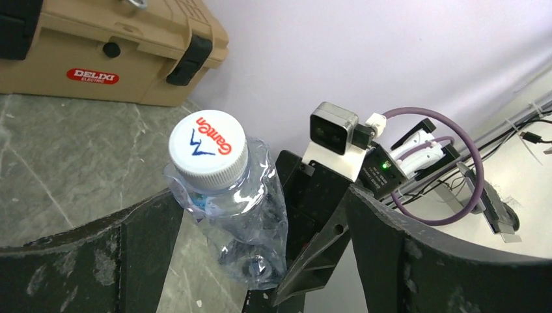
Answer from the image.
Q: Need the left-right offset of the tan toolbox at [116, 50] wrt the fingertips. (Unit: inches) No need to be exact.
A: left: 10 inches
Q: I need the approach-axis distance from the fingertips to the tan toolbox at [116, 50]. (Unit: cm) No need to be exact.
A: 32 centimetres
